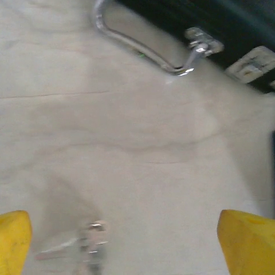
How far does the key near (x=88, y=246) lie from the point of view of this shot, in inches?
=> 6.4 in
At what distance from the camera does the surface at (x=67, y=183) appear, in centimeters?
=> 16.9 cm
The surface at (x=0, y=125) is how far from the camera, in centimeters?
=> 16.3 cm
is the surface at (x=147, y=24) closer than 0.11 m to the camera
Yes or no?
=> no
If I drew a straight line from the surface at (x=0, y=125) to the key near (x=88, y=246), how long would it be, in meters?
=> 0.113 m
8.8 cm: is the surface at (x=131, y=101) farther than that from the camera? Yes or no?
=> yes
